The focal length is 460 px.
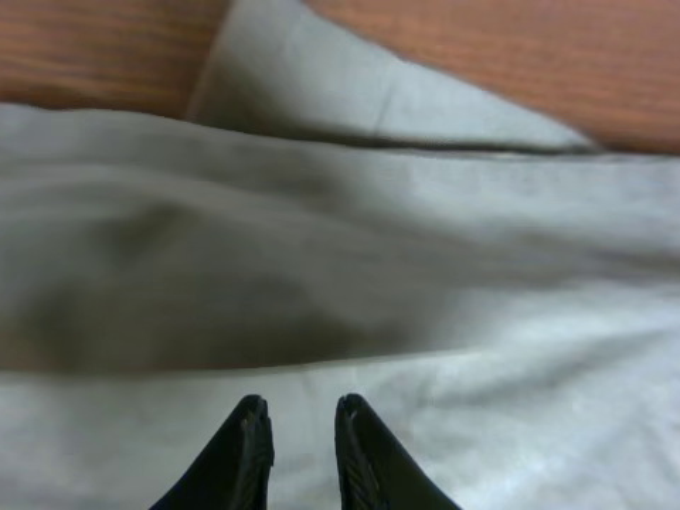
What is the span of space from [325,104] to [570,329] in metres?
0.13

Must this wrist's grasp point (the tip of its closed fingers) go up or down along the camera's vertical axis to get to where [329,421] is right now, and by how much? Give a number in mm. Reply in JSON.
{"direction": "down", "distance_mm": 21}

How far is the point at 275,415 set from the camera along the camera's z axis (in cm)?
14.7

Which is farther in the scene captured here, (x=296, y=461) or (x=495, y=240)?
(x=495, y=240)

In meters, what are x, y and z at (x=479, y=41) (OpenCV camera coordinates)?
(0.054, -0.083, 0.182)

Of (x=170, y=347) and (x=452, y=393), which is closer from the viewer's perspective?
(x=170, y=347)

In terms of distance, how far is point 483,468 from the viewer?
0.17 metres

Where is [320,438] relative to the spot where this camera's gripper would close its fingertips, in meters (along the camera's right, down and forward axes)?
(0.002, 0.026, 0.055)

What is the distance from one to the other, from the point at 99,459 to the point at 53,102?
10.7cm

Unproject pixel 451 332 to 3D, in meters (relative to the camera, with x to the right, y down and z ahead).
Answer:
(0.040, 0.028, 0.169)

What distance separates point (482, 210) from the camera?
0.586 ft

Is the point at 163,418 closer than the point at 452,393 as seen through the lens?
Yes

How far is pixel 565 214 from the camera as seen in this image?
19.0 cm

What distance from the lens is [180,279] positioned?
14.1 centimetres

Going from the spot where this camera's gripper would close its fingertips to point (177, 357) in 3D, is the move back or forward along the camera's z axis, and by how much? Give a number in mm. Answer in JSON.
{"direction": "forward", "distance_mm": 44}

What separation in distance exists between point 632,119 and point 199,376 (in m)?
0.20

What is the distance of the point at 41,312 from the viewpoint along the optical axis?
0.418 feet

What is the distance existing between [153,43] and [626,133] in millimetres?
189

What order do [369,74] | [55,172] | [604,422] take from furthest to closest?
[604,422] → [369,74] → [55,172]

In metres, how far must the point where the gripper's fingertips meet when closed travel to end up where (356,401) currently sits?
0.01

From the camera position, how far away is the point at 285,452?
5.75 inches

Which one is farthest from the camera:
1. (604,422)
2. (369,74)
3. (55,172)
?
(604,422)

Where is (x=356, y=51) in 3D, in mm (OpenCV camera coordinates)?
(6, -73, 165)

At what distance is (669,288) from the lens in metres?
0.20

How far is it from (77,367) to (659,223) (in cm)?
23.1

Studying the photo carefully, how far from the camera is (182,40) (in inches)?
5.71

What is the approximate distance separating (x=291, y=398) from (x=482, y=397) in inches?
2.82
